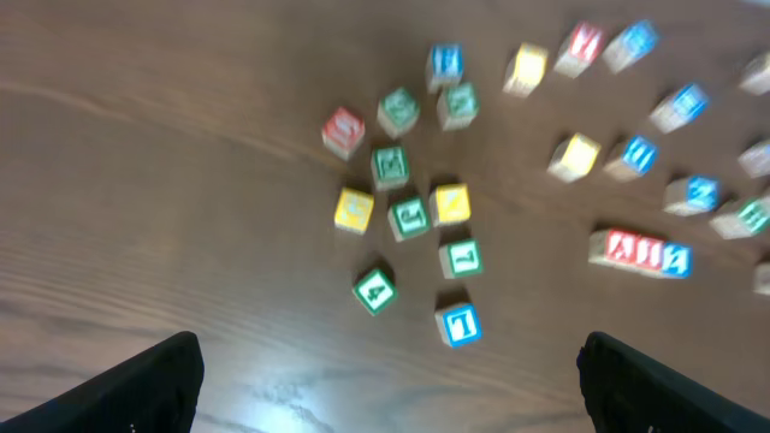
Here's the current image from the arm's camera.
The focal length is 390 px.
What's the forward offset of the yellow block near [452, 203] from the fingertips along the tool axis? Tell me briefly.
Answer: 26.6 centimeters ahead.
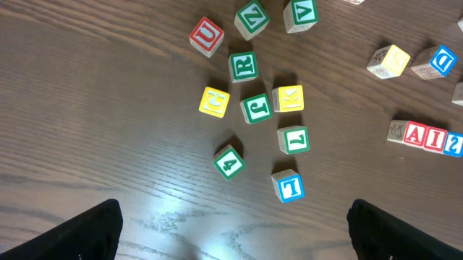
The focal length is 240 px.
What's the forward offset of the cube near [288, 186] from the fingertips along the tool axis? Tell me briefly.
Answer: 16.1 centimeters ahead.
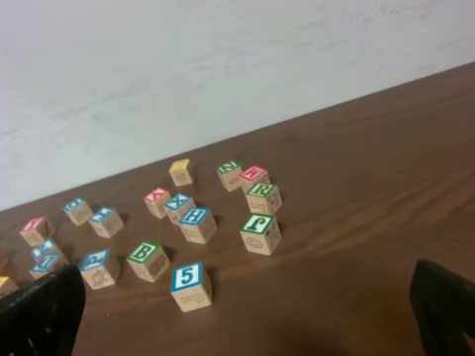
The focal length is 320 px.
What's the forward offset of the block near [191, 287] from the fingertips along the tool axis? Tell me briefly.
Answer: 14.9 centimeters ahead.
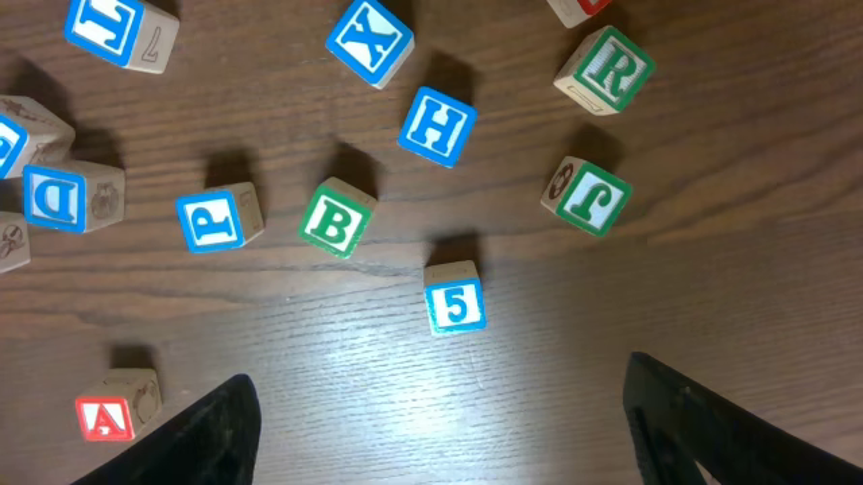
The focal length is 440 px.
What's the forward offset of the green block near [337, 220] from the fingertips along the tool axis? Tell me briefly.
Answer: 13.3 centimeters ahead.
